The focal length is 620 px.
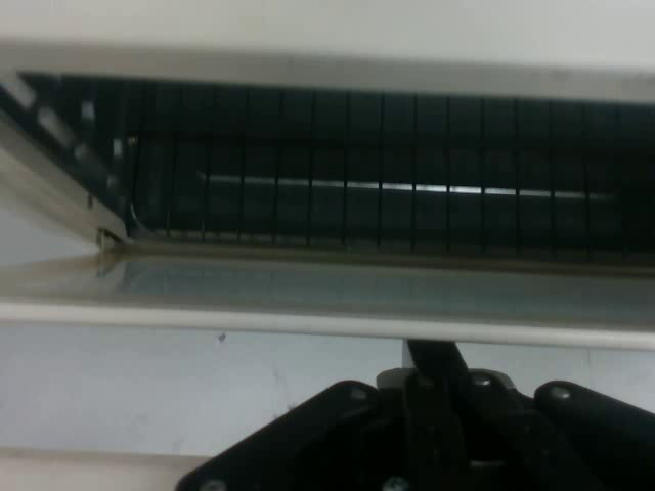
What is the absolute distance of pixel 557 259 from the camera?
1.427 feet

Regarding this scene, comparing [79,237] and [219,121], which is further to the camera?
[219,121]

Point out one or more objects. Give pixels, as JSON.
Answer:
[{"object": "wire rack", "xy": [357, 175]}]

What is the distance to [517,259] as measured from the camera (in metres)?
0.434

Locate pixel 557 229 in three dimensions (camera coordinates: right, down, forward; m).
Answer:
(0.162, -0.011, 0.440)

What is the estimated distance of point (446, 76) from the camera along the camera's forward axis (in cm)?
16.6

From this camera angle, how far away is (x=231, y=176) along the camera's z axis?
44.0 cm

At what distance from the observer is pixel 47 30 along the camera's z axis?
162 millimetres

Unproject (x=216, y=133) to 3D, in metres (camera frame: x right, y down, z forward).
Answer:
(-0.079, -0.079, 0.441)

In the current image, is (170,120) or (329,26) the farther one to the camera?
(170,120)

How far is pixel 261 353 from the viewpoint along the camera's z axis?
43.5 centimetres

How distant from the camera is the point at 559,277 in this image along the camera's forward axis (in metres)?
0.422

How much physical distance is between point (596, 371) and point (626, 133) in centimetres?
17.1

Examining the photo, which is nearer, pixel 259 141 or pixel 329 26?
pixel 329 26

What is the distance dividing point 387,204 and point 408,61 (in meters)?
0.281

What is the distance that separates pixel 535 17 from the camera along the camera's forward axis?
0.160 metres

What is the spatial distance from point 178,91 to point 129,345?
0.181 m

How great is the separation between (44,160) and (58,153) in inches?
0.59
